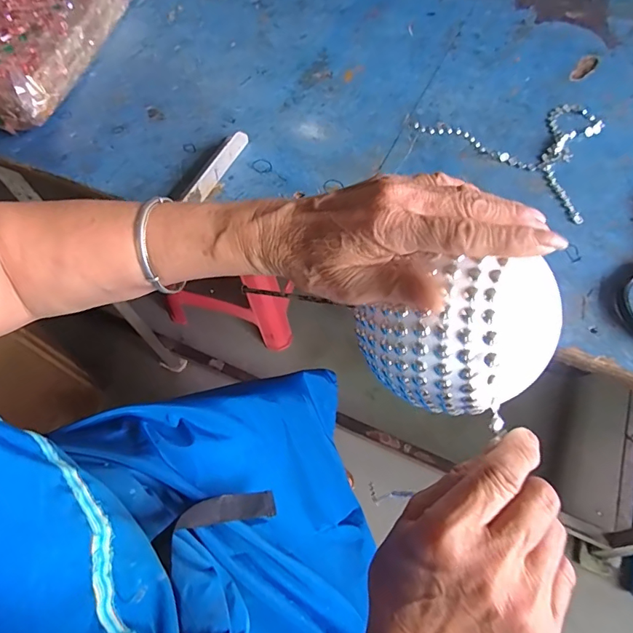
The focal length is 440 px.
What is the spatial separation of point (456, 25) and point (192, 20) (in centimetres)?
41.2

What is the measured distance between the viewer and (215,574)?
40.6 cm

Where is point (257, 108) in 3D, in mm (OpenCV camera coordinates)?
(-77, -269, 573)

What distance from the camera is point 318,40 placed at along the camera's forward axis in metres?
0.650

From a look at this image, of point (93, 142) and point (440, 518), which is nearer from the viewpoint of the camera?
point (440, 518)

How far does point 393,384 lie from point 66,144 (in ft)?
1.764

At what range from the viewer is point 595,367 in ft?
1.207

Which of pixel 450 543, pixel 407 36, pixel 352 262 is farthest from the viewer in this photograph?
pixel 407 36

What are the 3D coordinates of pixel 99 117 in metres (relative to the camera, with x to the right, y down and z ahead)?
(-0.286, -0.262, 0.586)

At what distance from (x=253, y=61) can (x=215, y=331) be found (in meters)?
0.755

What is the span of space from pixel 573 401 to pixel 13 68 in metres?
1.209

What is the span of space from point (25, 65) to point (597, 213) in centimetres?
68.0

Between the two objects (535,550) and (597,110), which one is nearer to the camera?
(535,550)

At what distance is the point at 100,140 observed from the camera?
22.26 inches

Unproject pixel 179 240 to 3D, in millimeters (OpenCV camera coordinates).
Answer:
(-82, -46, 267)

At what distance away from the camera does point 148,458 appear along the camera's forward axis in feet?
1.439

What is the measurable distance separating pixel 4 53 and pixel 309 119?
39.0 cm

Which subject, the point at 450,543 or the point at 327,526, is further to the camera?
the point at 327,526

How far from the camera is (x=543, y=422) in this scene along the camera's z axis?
108.5 centimetres

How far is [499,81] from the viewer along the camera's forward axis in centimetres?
57.4

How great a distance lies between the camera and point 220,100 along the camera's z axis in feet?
1.920

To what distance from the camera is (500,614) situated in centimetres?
17.7

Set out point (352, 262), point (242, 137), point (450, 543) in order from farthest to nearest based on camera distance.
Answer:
point (242, 137), point (352, 262), point (450, 543)
